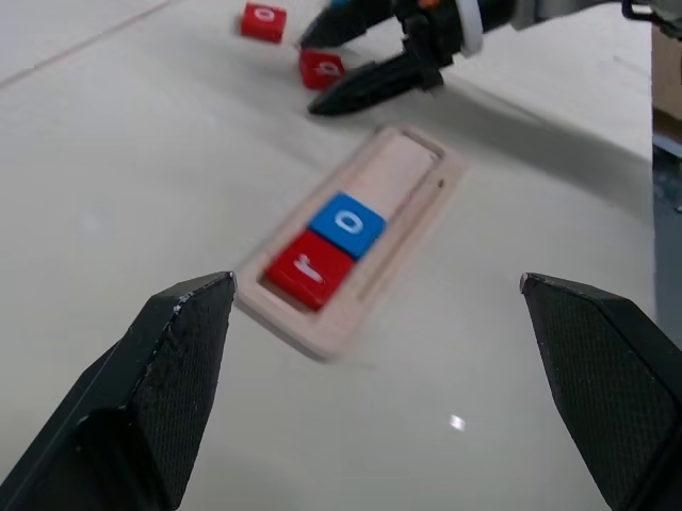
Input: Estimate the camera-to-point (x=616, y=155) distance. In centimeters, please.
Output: It's about 32.5 cm away.
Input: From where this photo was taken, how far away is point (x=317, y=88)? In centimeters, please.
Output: Estimated at 27.0 cm.
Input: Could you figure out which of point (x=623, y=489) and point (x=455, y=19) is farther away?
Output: I'd go with point (x=455, y=19).
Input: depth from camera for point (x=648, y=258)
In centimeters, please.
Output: Maybe 26.6 cm.
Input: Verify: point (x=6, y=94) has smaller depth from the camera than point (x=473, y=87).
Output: Yes.
